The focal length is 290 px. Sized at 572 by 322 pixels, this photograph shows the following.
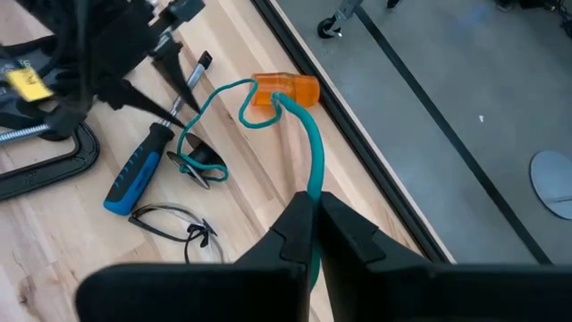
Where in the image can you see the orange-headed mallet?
(288, 89)

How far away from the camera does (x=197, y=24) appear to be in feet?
1.531

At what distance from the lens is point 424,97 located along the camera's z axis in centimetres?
160.9

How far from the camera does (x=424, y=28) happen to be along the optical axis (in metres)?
1.800

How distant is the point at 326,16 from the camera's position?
161.1cm

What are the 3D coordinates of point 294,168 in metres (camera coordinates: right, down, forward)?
(0.014, 0.013, 0.400)

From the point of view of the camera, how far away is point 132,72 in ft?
1.353

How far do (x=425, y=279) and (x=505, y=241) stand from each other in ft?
5.974

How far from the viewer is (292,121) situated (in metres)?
0.411

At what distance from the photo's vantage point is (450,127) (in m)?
1.588

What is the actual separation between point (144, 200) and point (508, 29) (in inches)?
102.62

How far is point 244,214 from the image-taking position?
38.9cm

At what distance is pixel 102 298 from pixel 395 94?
5.538 feet

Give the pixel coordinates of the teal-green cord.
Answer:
[316, 152]

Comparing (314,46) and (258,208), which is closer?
(258,208)

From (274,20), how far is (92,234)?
1.367ft

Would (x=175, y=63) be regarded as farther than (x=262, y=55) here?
No

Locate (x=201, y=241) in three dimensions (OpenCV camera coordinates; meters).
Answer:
(-0.104, 0.104, 0.361)

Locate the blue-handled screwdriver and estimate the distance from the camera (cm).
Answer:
(135, 174), 34.0 cm

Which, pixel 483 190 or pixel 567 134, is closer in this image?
pixel 483 190
